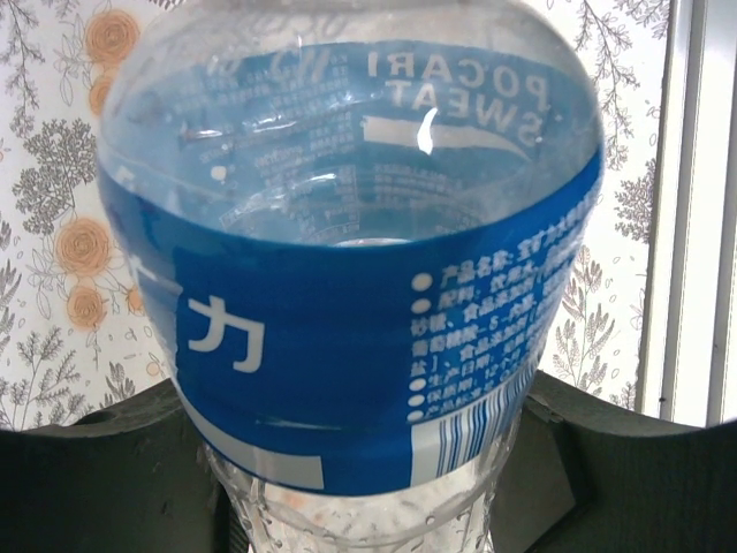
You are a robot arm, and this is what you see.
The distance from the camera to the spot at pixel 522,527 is 3 inches.
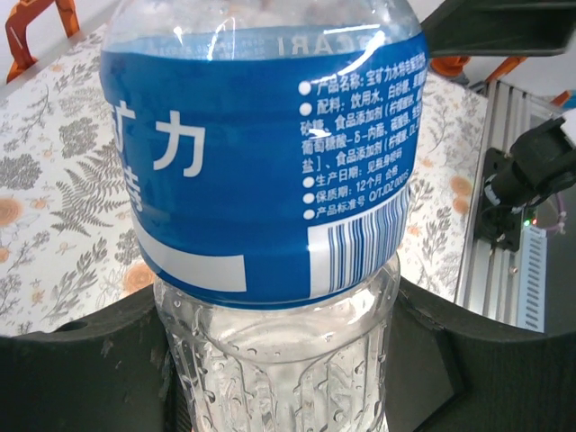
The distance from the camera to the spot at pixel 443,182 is 23 inches.
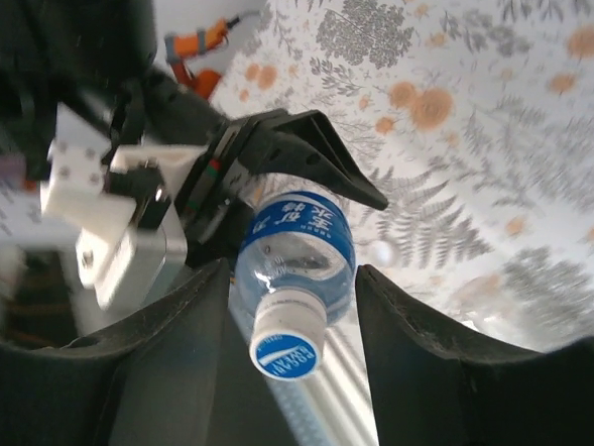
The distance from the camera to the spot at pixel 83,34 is 7 inches.
